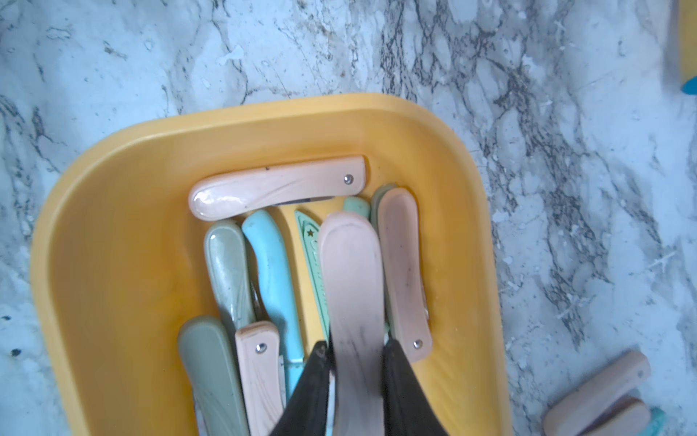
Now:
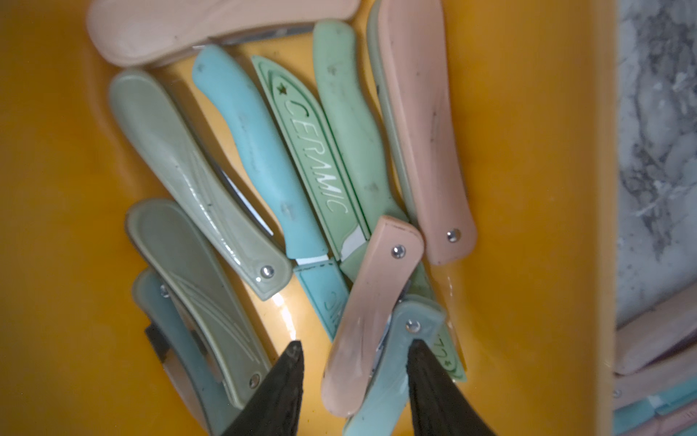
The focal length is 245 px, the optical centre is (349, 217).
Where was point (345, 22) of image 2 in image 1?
[359, 197]
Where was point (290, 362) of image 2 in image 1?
on the gripper
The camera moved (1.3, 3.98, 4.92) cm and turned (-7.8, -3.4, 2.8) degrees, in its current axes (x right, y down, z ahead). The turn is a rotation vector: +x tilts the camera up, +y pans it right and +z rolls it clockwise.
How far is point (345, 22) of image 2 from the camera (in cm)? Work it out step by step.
Same point in image 1: (359, 197)
Lens distortion: small, but non-square pixels can throw off triangulation
Depth by eye ≈ 9.9 cm
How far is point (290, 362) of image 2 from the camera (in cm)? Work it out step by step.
Same point in image 1: it moves with the camera, so can't triangulate
Depth by eye ≈ 8.1 cm
